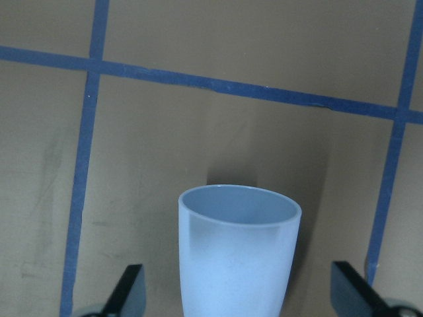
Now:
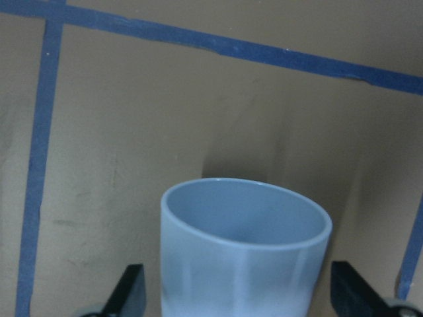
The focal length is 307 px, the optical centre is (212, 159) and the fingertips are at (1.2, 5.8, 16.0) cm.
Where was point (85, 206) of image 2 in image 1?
[117, 210]
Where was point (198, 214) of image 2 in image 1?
[206, 210]
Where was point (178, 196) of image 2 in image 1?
[190, 198]
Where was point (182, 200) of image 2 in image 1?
[193, 200]
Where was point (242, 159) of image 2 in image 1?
[236, 170]
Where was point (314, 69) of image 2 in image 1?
[288, 100]
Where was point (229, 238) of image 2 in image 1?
[229, 221]
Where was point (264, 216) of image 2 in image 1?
[255, 212]
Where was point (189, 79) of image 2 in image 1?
[194, 111]
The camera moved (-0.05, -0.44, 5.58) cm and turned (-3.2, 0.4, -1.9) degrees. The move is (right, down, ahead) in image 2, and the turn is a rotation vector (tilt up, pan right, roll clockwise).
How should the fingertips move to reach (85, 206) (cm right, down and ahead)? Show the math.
Match in image 1: (117, 210)
Lens distortion: small
Without the rotation = (117, 210) rotated by (3.2, -0.4, 1.9) degrees = (114, 189)
Parallax in x = 114 - 85 = 29 px
Pixels from centre = 114 - 212 = -98 px
Depth = (focal length * move right - pixels from centre * move ahead) / parallax = (307 * (-0.05) - (-98) * 5.58) / 29 = (-15.35 - (-546.84)) / 29 = 531.49 / 29 = 18.3 cm
Right of the camera = (x - centre x) * depth / focal length = (85 - 212) * 18.3 / 307 = -7.6 cm
Down from the camera = (y - centre y) * depth / focal length = (206 - 159) * 18.3 / 307 = 2.8 cm
From the fingertips = (right, down, depth) - fingertips = (-7.6, 2.8, 18.3) - (1.2, 5.8, 16.0) = (-8.8, -3.0, 2.3) cm
Between the fingers? no
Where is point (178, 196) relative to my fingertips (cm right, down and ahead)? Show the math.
Match in image 1: (190, 198)
Lens distortion: small
Without the rotation = (190, 198) rotated by (3.2, -0.4, 1.9) degrees = (187, 180)
Parallax in y = 180 - 196 = -16 px
Pixels from centre = 180 - 159 = 21 px
Depth = (focal length * move down - pixels from centre * move ahead) / parallax = (307 * (-0.44) - 21 * 5.58) / (-16) = (-135.08 - 117.18) / (-16) = -252.26 / (-16) = 15.8 cm
Right of the camera = (x - centre x) * depth / focal length = (178 - 212) * 15.8 / 307 = -1.7 cm
Down from the camera = (y - centre y) * depth / focal length = (196 - 159) * 15.8 / 307 = 1.9 cm
From the fingertips = (right, down, depth) - fingertips = (-1.7, 1.9, 15.8) - (1.2, 5.8, 16.0) = (-2.9, -3.9, -0.2) cm
Between the fingers? no
